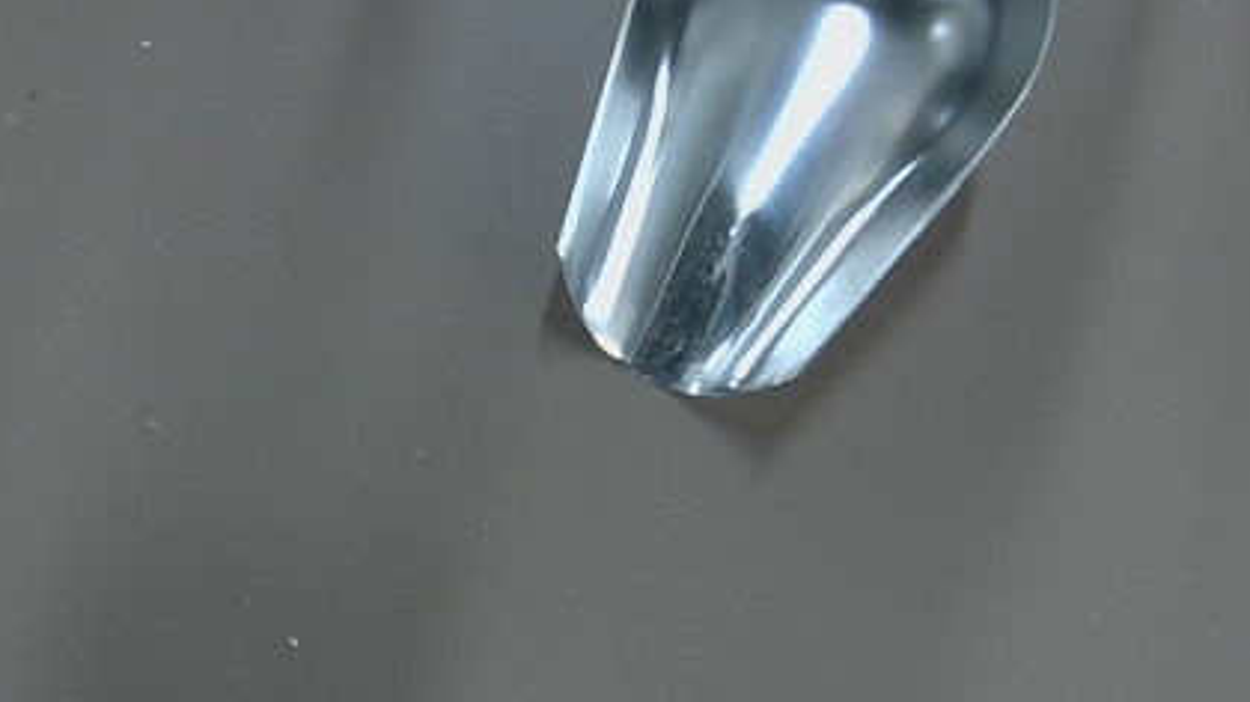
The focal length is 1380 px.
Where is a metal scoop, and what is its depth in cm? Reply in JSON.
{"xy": [840, 19], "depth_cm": 34.3}
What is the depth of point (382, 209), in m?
0.368
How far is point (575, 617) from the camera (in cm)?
35.6
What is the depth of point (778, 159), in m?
0.340
